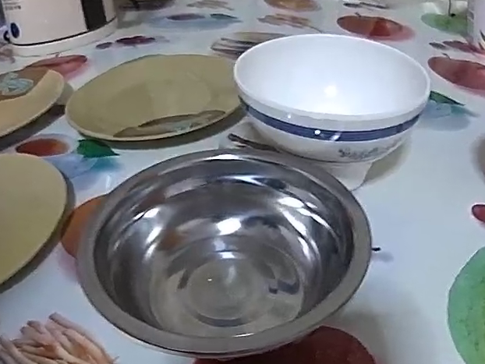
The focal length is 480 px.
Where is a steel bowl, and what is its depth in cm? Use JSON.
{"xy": [215, 255], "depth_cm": 25.2}
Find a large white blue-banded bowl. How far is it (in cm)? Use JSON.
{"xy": [319, 97], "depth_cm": 28.3}
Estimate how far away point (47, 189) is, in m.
0.296
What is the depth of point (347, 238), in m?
0.206
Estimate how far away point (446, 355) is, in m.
0.193
